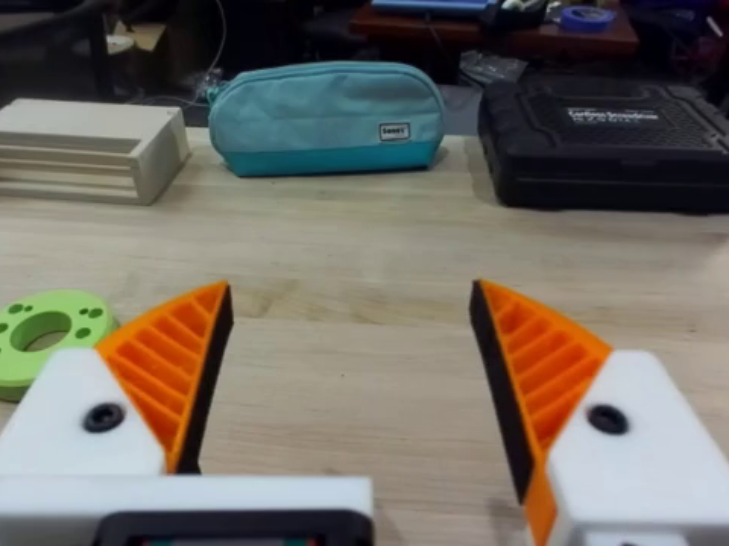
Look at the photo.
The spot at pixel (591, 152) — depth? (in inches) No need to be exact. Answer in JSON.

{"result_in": 19}

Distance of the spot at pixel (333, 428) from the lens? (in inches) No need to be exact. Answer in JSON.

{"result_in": 13}

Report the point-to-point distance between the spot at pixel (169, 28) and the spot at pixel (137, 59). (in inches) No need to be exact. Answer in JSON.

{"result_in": 10}

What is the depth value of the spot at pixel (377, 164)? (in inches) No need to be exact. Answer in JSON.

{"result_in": 22}

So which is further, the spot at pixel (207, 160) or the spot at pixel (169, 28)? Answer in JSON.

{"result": "spot at pixel (169, 28)"}

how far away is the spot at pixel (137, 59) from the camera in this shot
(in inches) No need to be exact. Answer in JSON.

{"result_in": 110}

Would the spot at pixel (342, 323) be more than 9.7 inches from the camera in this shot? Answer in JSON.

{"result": true}

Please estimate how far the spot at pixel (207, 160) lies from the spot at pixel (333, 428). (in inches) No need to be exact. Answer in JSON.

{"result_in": 14}

